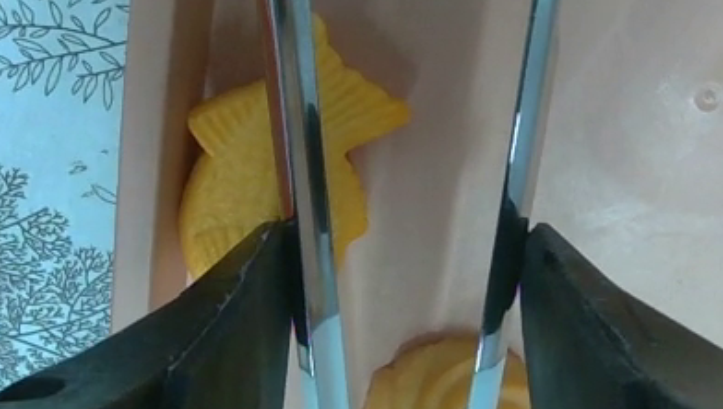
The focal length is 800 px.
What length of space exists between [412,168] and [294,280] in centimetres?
4.3

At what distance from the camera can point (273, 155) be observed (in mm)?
150

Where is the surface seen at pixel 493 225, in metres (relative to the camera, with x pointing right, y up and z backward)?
(0.029, -0.004, -0.174)

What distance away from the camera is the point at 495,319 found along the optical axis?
15.9 centimetres

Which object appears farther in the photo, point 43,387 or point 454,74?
point 454,74

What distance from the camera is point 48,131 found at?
0.18m

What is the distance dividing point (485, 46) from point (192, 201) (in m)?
0.06

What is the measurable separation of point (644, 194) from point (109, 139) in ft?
0.39

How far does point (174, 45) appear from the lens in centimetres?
15.9

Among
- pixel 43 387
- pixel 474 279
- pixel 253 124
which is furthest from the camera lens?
pixel 474 279

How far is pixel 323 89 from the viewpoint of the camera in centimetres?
14.9

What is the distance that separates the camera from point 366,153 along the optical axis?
0.542ft

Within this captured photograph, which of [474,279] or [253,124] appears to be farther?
[474,279]

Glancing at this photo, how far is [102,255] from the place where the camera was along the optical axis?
0.20m

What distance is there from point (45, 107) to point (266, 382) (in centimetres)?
9.5

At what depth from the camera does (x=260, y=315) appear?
11.4cm

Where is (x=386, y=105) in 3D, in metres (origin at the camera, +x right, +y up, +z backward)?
(0.005, 0.019, -0.154)

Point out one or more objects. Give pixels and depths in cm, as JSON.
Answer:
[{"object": "fish-shaped cookie", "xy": [351, 118], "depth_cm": 15.1}]
